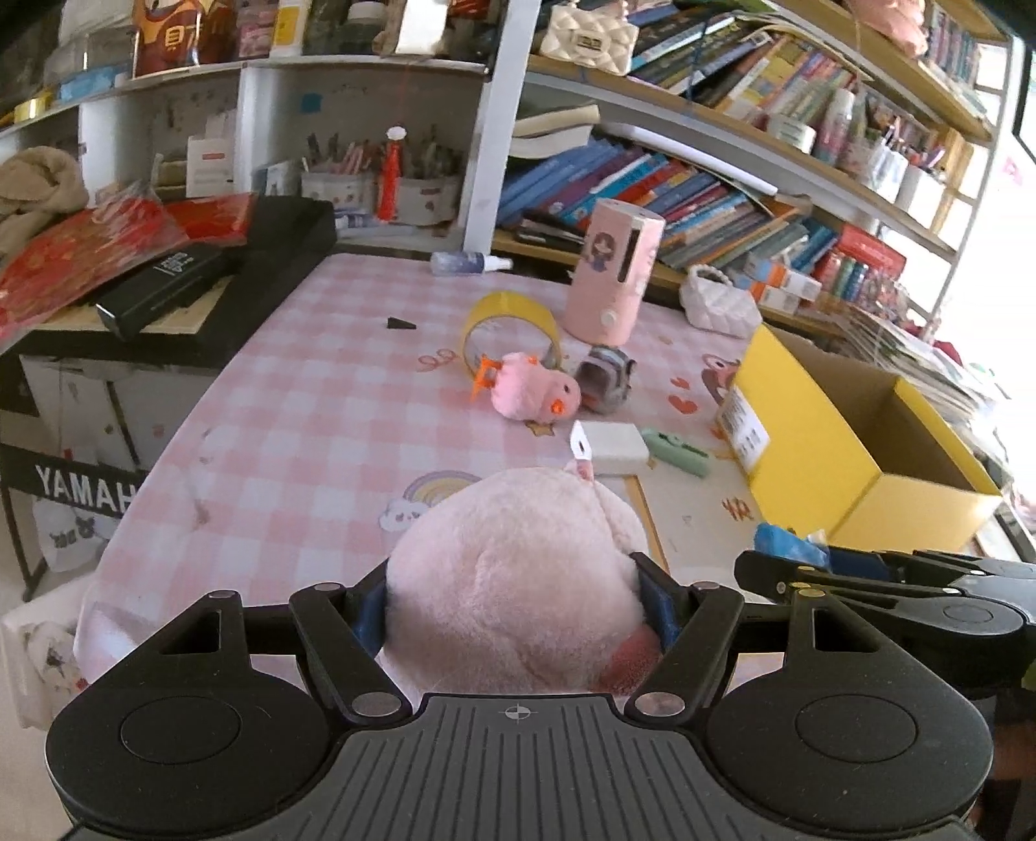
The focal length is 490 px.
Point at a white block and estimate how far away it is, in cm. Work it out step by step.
Position in the image: (616, 447)
Opposite edges: (571, 447), (648, 450)
Apparent size = √((648 − 571)² + (450 − 447)²) = 77 px
Physical size ≈ 6.0 cm
Depth = focal length × physical size ÷ apparent size = 490 × 6.0 ÷ 77 = 38.2 cm
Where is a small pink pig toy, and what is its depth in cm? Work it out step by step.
Position in the image: (534, 393)
Opposite edges: (477, 374), (579, 404)
Apparent size = √((579 − 477)² + (404 − 374)²) = 106 px
Physical size ≈ 8.7 cm
Depth = focal length × physical size ÷ apparent size = 490 × 8.7 ÷ 106 = 40.2 cm
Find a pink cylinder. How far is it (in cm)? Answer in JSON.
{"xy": [623, 235], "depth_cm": 46.3}
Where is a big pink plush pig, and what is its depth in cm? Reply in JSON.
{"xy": [512, 585], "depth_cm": 10.6}
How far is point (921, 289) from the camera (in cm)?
78.0
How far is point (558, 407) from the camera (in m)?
0.387
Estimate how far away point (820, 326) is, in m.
0.773
